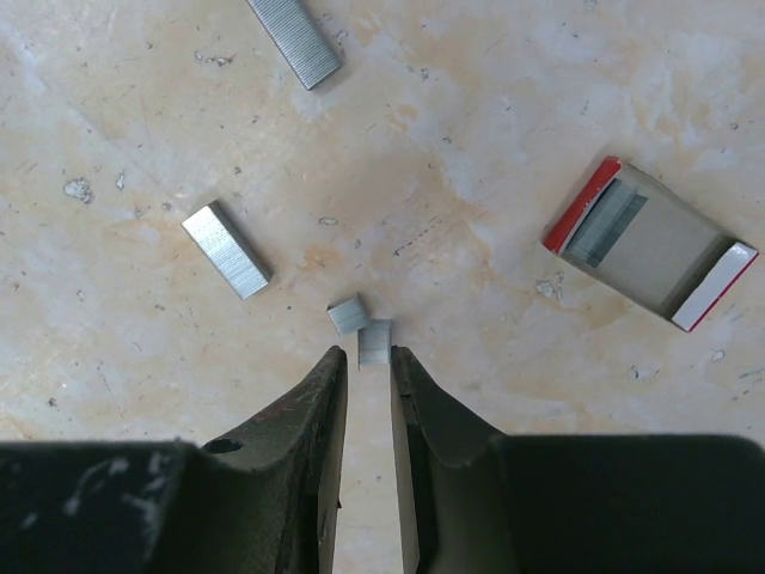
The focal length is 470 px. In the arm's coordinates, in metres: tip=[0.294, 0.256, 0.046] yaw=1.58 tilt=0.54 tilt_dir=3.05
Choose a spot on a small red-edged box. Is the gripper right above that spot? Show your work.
Small red-edged box: at (628, 232)
Going straight down, the gripper lands at: (367, 317)
Offset right in the image ≈ 0.096 m
Offset up in the image ≈ 0.033 m
Image right, in the arm's axes = (cos(yaw), sin(yaw)) = (cos(1.58), sin(1.58)) = (-0.009, 1.000)
Image up, in the arm's axes = (-sin(yaw), cos(yaw)) = (-1.000, -0.009)
Move = offset right · image right + offset up · image up = 0.096 · (-0.009, 1.000) + 0.033 · (-1.000, -0.009) = (-0.034, 0.096) m
Goal = tip + move = (0.294, 0.256) + (-0.034, 0.096) = (0.260, 0.352) m
Distance to move = √((-0.034)² + 0.096²) = 0.102 m
Lined up (within 0.02 m)? 0.102 ≥ 0.02, so no
